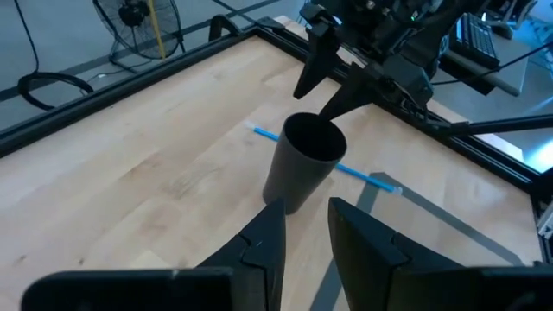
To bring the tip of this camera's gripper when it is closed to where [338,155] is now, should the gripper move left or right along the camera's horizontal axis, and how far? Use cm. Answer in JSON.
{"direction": "right", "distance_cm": 5.7}

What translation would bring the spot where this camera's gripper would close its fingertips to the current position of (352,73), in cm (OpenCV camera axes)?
(6.4, -10.3, 16.8)

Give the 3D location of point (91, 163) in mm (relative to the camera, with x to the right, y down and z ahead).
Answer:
(-241, 7, 356)

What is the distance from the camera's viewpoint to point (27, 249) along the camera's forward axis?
0.279m

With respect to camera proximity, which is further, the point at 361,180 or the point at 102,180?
the point at 361,180

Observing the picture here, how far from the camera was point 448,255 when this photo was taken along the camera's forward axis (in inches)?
16.76

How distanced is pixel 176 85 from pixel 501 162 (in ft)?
2.312

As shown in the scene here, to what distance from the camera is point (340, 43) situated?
310 mm

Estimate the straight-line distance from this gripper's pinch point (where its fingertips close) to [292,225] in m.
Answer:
0.283

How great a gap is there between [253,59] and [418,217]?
458mm

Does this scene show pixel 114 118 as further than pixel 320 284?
Yes

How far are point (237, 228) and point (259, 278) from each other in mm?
316

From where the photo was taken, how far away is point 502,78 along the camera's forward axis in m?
0.816

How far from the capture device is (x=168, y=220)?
0.338 meters

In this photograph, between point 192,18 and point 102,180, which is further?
point 192,18

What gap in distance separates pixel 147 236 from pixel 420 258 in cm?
32.3

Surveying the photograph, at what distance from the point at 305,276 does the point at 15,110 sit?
1.712 m

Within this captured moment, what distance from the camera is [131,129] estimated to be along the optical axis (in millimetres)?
409

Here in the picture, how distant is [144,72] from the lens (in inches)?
18.45

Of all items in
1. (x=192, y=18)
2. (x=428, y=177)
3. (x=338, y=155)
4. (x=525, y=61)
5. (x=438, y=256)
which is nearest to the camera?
(x=438, y=256)

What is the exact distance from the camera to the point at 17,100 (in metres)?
1.398

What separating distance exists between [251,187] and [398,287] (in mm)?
355

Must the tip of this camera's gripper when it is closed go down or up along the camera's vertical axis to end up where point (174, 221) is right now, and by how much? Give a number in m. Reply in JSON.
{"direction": "down", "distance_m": 0.058}

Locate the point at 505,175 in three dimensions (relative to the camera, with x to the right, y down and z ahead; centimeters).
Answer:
(48.9, 3.8, 59.8)

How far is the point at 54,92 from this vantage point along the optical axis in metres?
1.401

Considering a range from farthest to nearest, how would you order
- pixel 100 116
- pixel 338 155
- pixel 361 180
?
1. pixel 361 180
2. pixel 100 116
3. pixel 338 155

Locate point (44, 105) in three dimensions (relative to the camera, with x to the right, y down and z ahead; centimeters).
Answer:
(-113.1, -25.4, 133.6)
